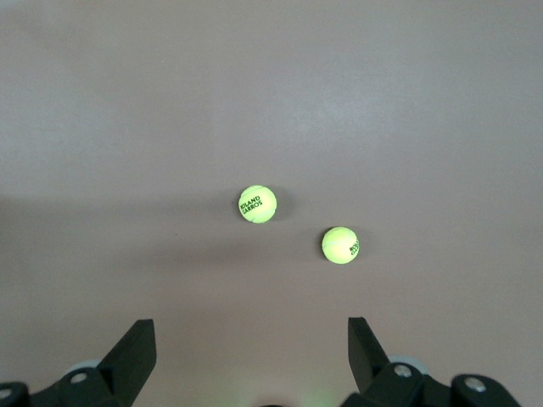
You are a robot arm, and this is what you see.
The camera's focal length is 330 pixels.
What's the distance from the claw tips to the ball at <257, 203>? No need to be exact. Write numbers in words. Four hundred twenty-six millimetres.
